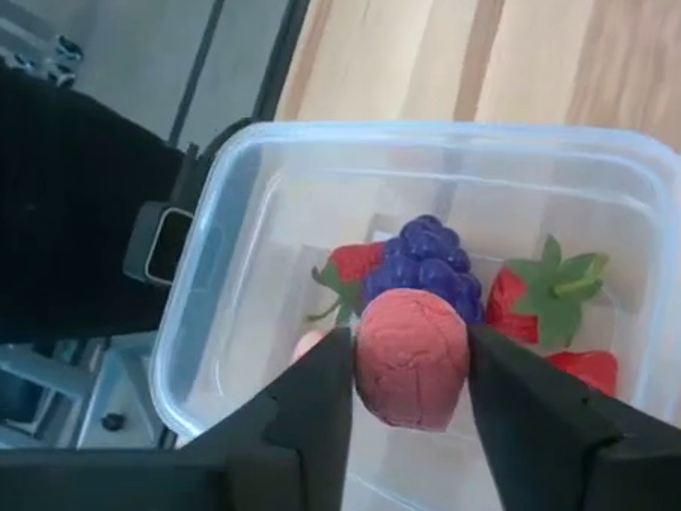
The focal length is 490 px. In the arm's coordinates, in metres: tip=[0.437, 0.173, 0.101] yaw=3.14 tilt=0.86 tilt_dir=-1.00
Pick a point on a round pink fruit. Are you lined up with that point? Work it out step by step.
Round pink fruit: at (409, 356)
Spot straight below the gripper: (412, 343)
Gap right in the picture ≈ 0.005 m
Gap up in the picture ≈ -0.005 m
Picture right, in the arm's axes = (cos(yaw), sin(yaw)) = (cos(3.14), sin(3.14)) = (-1.000, 0.002)
Picture up, in the arm's axes = (-sin(yaw), cos(yaw)) = (-0.002, -1.000)
Move = gap right * picture right + gap up * picture up = 0.005 * (-1.000, 0.002) + (-0.005) * (-0.002, -1.000) = (-0.005, 0.005) m
New position = tip + move = (0.437, 0.173) + (-0.005, 0.005) = (0.432, 0.178) m
Distance to move = sqrt((-0.005)^2 + 0.005^2) = 0.007 m
Lined up (within 0.02 m)? 0.007 < 0.02, so yes
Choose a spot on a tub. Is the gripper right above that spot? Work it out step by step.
Tub: at (663, 273)
Spot straight below the gripper: (412, 343)
Gap right in the picture ≈ 0.050 m
Gap up in the picture ≈ 0.014 m
Picture right, in the arm's axes = (cos(yaw), sin(yaw)) = (cos(3.14), sin(3.14)) = (-1.000, 0.002)
Picture up, in the arm's axes = (-sin(yaw), cos(yaw)) = (-0.002, -1.000)
Move = gap right * picture right + gap up * picture up = 0.050 * (-1.000, 0.002) + 0.014 * (-0.002, -1.000) = (-0.050, -0.014) m
New position = tip + move = (0.437, 0.173) + (-0.050, -0.014) = (0.387, 0.159) m
Distance to move = sqrt((-0.050)^2 + (-0.014)^2) = 0.052 m
Lined up (within 0.02 m)? 0.052 >= 0.02, so no
